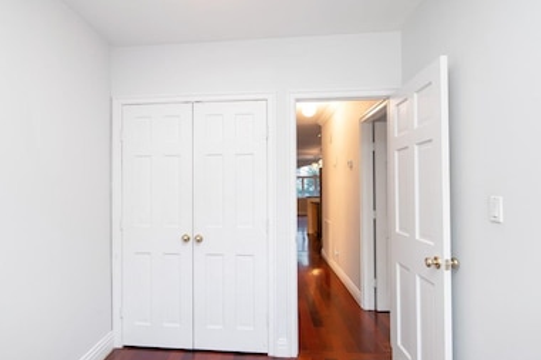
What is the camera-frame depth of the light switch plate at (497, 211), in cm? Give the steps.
Opposite edges: (496, 195), (496, 223)
Real size parallel to the image plane ~ 12.5 cm
Apparent size = 223 - 195 = 28 px
Focal length ~ 320 px
Depth = focal length * real size / apparent size = 320 * 12.5 / 28 = 142.9 cm
